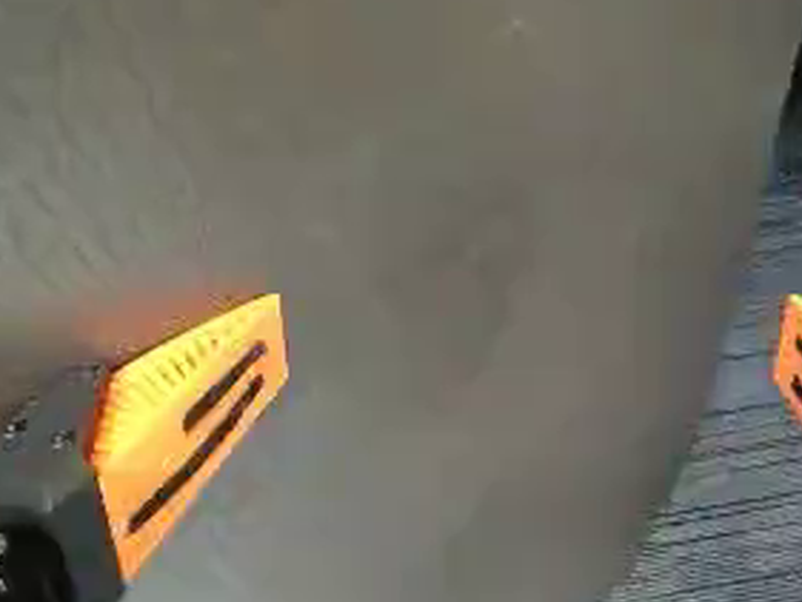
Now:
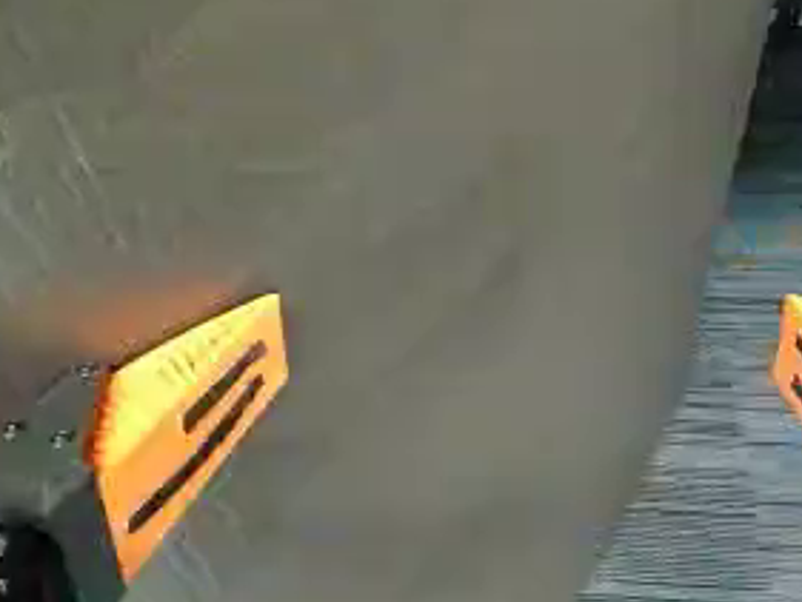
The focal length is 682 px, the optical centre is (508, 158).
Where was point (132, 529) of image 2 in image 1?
on the gripper
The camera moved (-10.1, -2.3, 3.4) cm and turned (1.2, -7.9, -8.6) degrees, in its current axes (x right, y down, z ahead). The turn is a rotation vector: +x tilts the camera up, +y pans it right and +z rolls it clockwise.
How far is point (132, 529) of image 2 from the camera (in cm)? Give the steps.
Match in image 1: it moves with the camera, so can't triangulate
Depth by eye ≈ 12.8 cm
